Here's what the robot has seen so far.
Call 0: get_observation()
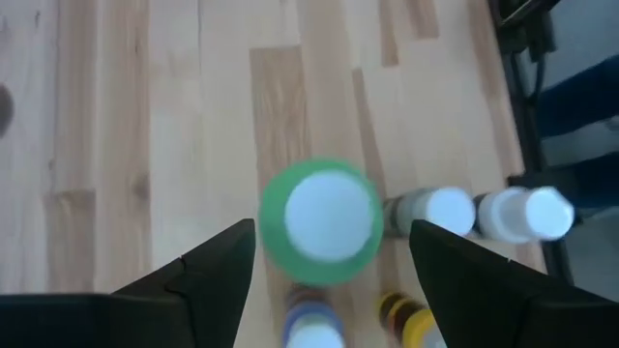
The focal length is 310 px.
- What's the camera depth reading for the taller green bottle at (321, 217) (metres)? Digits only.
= 0.093
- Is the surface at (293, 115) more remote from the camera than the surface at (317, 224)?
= Yes.
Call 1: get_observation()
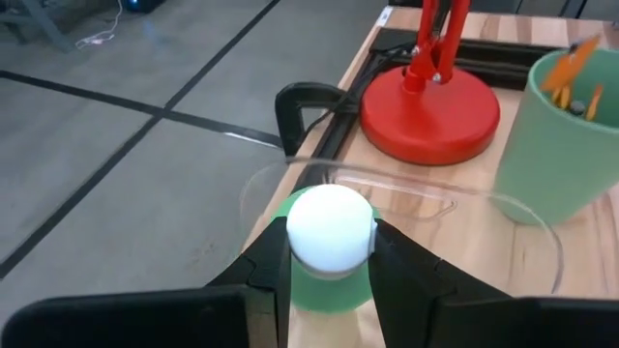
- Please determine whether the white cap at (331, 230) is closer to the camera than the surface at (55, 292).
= Yes.
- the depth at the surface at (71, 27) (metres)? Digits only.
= 2.546
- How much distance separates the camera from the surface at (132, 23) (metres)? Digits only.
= 2.631
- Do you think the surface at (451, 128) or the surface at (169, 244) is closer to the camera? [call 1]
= surface at (451, 128)
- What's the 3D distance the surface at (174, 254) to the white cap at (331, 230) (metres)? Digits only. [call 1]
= 1.281
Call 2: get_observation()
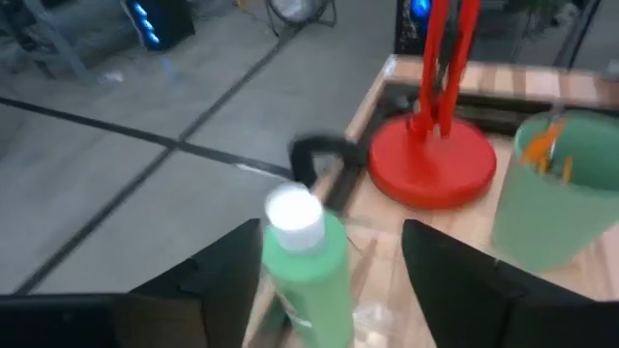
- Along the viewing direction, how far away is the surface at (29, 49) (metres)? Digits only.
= 2.342
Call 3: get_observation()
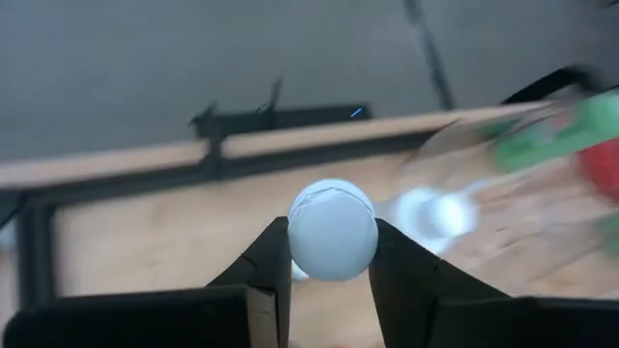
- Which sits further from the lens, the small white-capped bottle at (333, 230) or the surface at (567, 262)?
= surface at (567, 262)
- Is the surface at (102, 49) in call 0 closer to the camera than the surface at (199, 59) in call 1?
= Yes.
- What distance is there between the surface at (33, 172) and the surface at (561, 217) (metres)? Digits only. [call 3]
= 0.634
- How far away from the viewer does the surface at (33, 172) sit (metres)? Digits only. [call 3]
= 0.276
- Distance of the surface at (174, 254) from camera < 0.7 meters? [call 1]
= No.
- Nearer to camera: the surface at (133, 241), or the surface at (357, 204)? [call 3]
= surface at (357, 204)
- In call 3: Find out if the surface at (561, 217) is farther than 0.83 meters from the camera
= No.
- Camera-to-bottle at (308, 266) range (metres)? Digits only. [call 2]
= 0.165
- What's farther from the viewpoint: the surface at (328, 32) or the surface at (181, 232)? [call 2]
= surface at (328, 32)
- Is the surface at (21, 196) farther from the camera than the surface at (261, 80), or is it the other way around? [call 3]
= surface at (261, 80)
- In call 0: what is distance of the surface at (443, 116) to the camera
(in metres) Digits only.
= 0.279
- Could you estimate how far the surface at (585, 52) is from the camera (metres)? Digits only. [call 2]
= 1.939
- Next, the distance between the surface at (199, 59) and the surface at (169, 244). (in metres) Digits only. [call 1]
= 1.427
